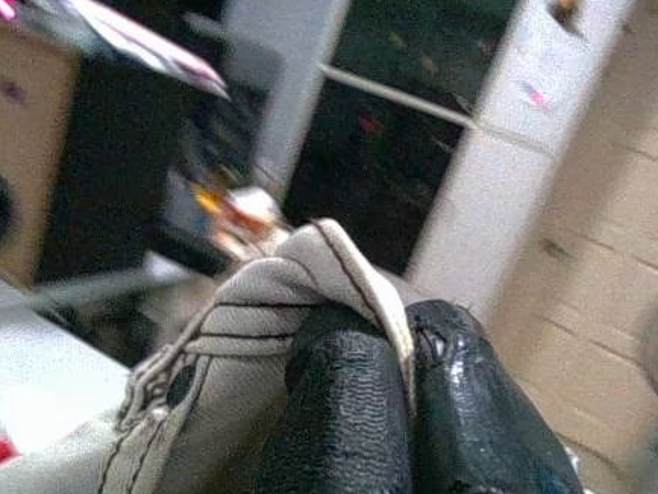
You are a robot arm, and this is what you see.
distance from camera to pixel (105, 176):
90.9 cm
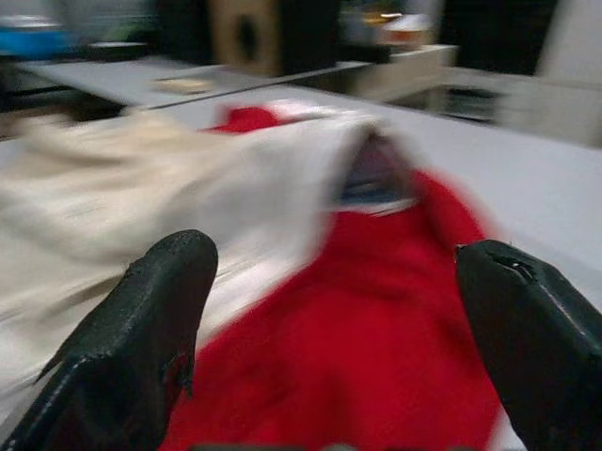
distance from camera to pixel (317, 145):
19.2 cm
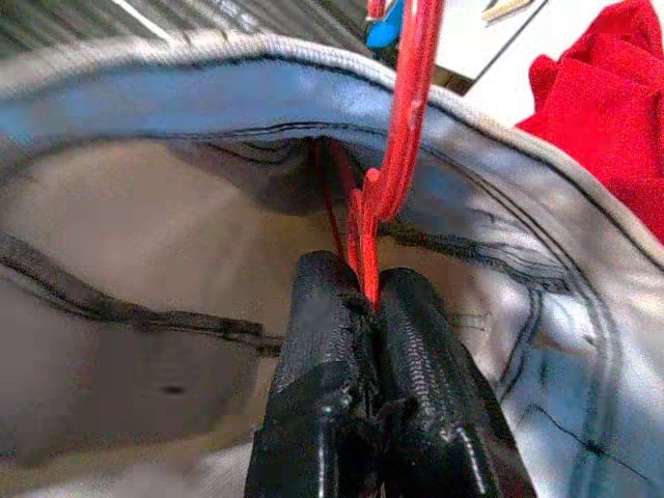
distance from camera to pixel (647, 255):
9.4 cm
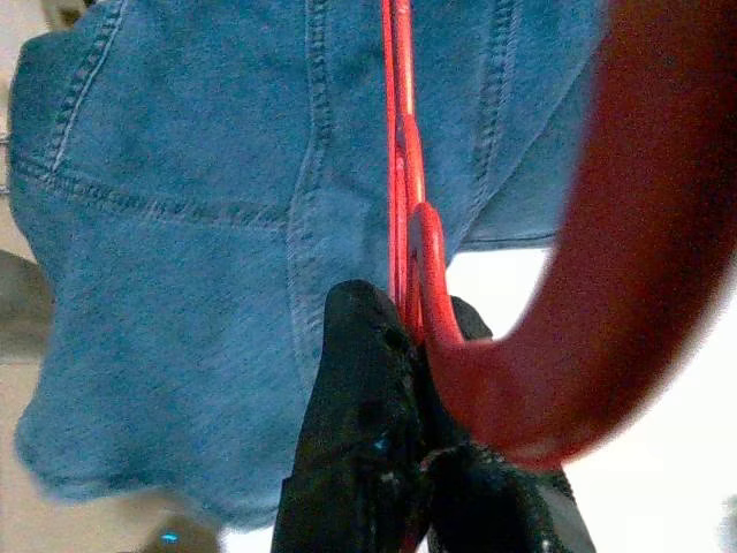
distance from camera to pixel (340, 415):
6.2 cm
